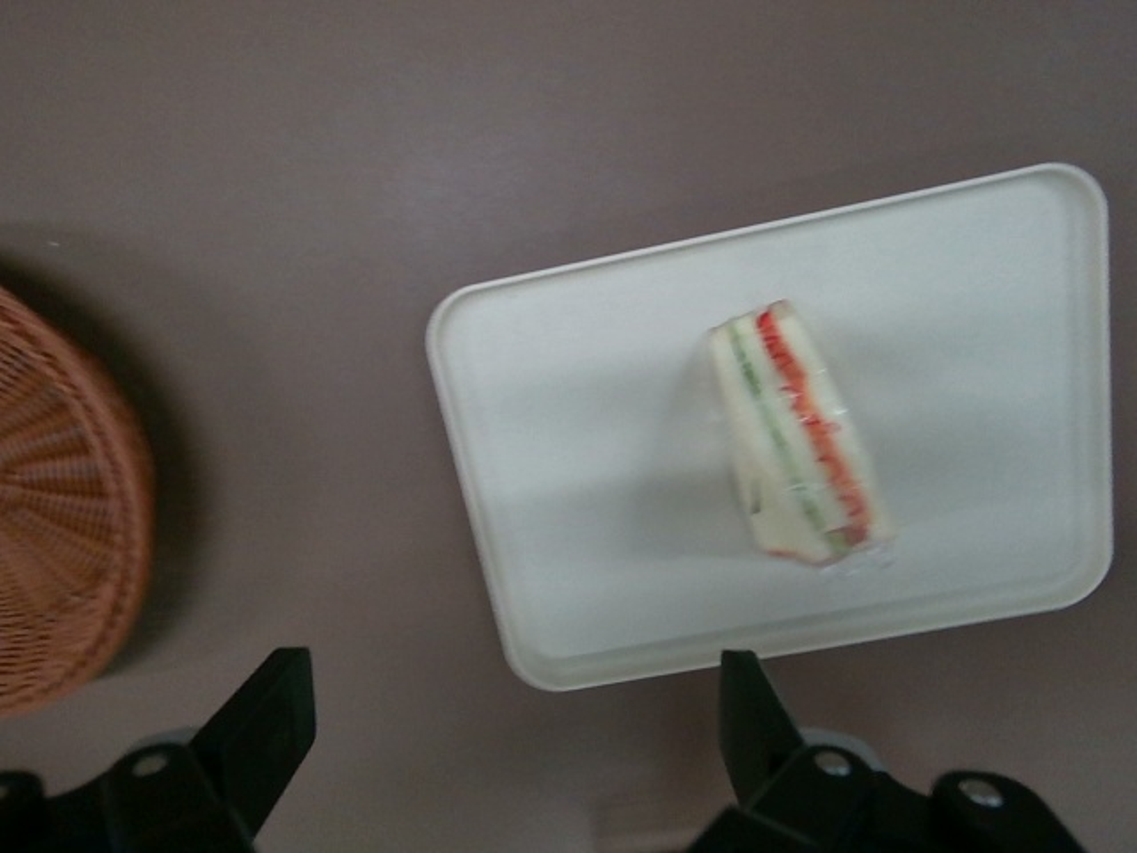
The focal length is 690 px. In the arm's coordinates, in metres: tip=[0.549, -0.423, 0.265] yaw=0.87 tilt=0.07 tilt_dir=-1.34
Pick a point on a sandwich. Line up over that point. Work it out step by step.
Sandwich: pixel (798, 438)
Spot straight below the gripper: (569, 426)
Gap right in the picture ≈ 0.119 m
Gap up in the picture ≈ 0.008 m
Picture right, in the arm's axes = (cos(yaw), sin(yaw)) = (cos(0.87), sin(0.87)) = (0.645, 0.764)
Picture up, in the arm's axes = (-sin(yaw), cos(yaw)) = (-0.764, 0.645)
Move = gap right · picture right + gap up · picture up = 0.119 · (0.645, 0.764) + 0.008 · (-0.764, 0.645) = (0.071, 0.096) m
New position = tip + move = (0.549, -0.423) + (0.071, 0.096) = (0.620, -0.327) m
Length of the move = √(0.071² + 0.096²) = 0.119 m
Lined up already (within 0.02 m)? 0.119 ≥ 0.02, so no
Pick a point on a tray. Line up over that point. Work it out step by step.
Tray: pixel (588, 445)
Spot straight below the gripper: (569, 426)
Gap right in the picture ≈ 0.012 m
Gap up in the picture ≈ -0.011 m
Picture right, in the arm's axes = (cos(yaw), sin(yaw)) = (cos(0.87), sin(0.87)) = (0.645, 0.764)
Picture up, in the arm's axes = (-sin(yaw), cos(yaw)) = (-0.764, 0.645)
Move = gap right · picture right + gap up · picture up = 0.012 · (0.645, 0.764) + (-0.011) · (-0.764, 0.645) = (0.016, 0.002) m
New position = tip + move = (0.549, -0.423) + (0.016, 0.002) = (0.565, -0.421) m
Length of the move = √(0.016² + 0.002²) = 0.016 m
Lined up already (within 0.02 m)? 0.016 < 0.02, so yes
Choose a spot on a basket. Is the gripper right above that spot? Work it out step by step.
Basket: pixel (54, 496)
Spot straight below the gripper: (569, 426)
Gap right in the picture ≈ -0.318 m
Gap up in the picture ≈ -0.039 m
Picture right, in the arm's axes = (cos(yaw), sin(yaw)) = (cos(0.87), sin(0.87)) = (0.645, 0.764)
Picture up, in the arm's axes = (-sin(yaw), cos(yaw)) = (-0.764, 0.645)
Move = gap right · picture right + gap up · picture up = -0.318 · (0.645, 0.764) + (-0.039) · (-0.764, 0.645) = (-0.175, -0.268) m
New position = tip + move = (0.549, -0.423) + (-0.175, -0.268) = (0.374, -0.691) m
Length of the move = √((-0.175)² + (-0.268)²) = 0.320 m
Lined up (within 0.02 m)? 0.320 ≥ 0.02, so no
